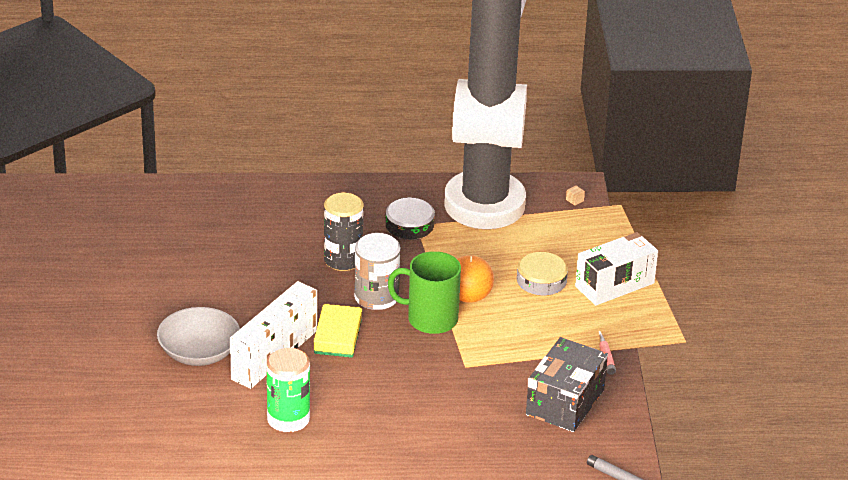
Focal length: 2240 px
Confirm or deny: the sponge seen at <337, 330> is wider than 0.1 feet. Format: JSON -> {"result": true}
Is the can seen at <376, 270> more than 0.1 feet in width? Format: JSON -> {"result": true}
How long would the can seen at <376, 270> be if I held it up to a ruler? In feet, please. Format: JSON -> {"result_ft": 0.4}
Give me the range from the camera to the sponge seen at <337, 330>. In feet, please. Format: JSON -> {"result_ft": 11.9}
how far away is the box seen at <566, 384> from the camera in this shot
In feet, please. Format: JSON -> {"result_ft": 11.4}
